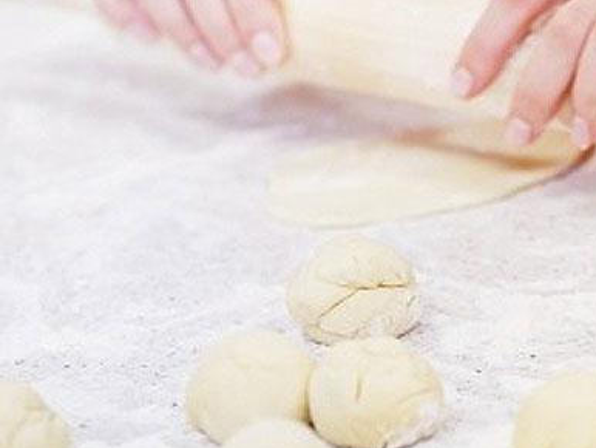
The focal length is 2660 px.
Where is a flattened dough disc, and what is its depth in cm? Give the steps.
Location: (408, 175)
Opposite edges: (269, 193), (581, 153)
Apparent size = √((581 − 269)² + (193 − 153)²) = 315 px
Real size ≈ 14.0 cm
Depth = focal length × real size / apparent size = 2660 × 14.0 / 315 = 118.2 cm
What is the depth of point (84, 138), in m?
1.266
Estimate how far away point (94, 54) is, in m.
1.393
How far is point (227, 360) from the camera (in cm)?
95.5
